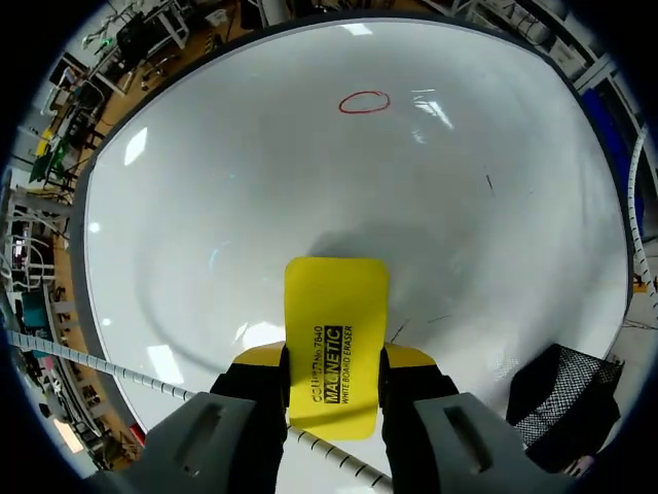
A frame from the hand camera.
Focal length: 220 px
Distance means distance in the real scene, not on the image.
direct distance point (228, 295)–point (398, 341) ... 11 cm
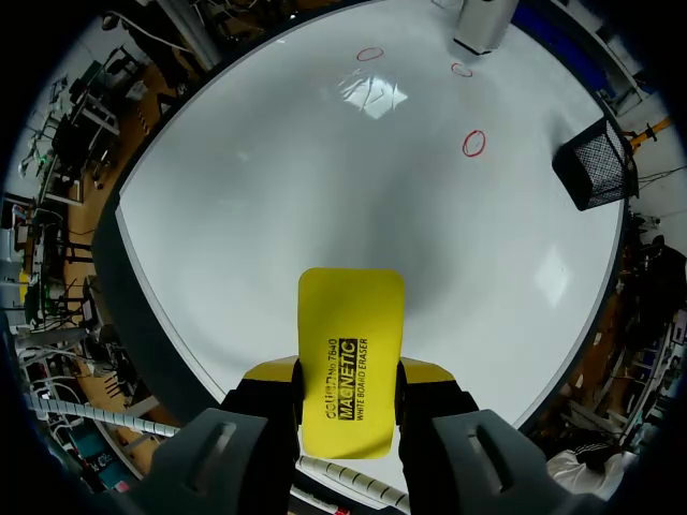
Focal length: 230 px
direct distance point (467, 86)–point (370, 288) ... 26 cm
